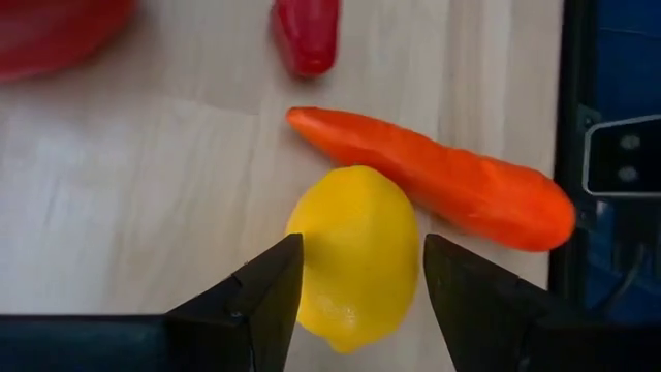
If you had to move the orange carrot located at column 444, row 181 by hand to line it up with the gripper, which sideways direction in the image would you move it?
[A] right
[B] left
B
The yellow lemon located at column 354, row 257 won't move. To reach it, does the orange carrot located at column 444, row 181 go up or down in the image?
[A] up
[B] down
B
Would going 1.2 inches forward take the gripper's fingertips beyond the orange carrot located at column 444, row 181?
[A] No
[B] Yes
A
